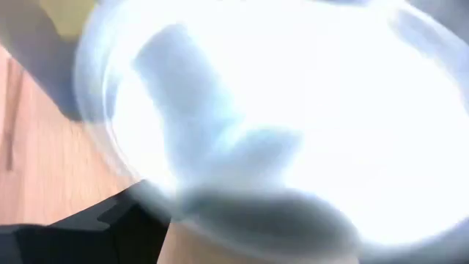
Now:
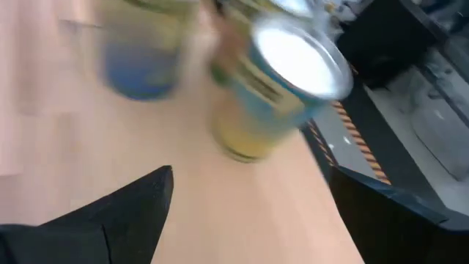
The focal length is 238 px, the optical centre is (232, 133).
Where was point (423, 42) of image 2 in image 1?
out of view
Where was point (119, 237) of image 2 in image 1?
on the gripper
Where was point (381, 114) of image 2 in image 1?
out of view
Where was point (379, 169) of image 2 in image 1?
out of view
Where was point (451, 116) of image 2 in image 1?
out of view
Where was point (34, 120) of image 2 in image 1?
[16, 176]
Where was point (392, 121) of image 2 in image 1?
out of view
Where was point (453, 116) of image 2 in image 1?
out of view
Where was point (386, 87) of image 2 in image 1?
out of view
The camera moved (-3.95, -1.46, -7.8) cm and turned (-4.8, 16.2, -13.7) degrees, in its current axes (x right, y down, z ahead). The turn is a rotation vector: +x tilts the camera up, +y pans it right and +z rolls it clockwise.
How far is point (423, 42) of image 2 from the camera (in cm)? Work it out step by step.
Match in image 1: out of view, so can't triangulate
Depth by eye ≈ 161.6 cm
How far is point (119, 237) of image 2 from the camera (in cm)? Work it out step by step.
Match in image 1: it moves with the camera, so can't triangulate
Depth by eye ≈ 6.4 cm
